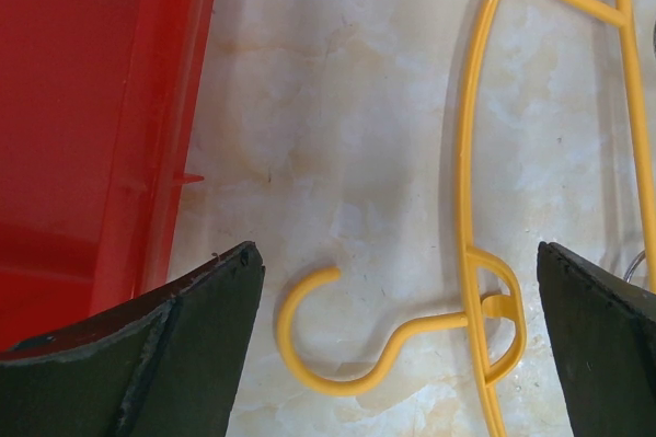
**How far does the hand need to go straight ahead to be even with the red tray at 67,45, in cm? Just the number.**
9.6

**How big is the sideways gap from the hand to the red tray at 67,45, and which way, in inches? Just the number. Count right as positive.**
-5.6

